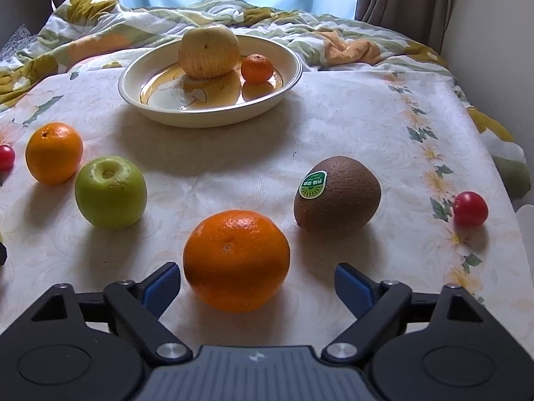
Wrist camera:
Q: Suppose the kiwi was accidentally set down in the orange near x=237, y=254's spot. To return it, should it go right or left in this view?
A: Right
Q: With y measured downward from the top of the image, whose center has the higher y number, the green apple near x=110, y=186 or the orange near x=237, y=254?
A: The orange
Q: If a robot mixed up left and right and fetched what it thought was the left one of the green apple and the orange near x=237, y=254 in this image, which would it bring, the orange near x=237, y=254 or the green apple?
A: The orange
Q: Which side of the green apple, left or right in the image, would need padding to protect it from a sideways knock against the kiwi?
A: Right
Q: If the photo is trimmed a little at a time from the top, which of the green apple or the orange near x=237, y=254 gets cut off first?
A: The green apple
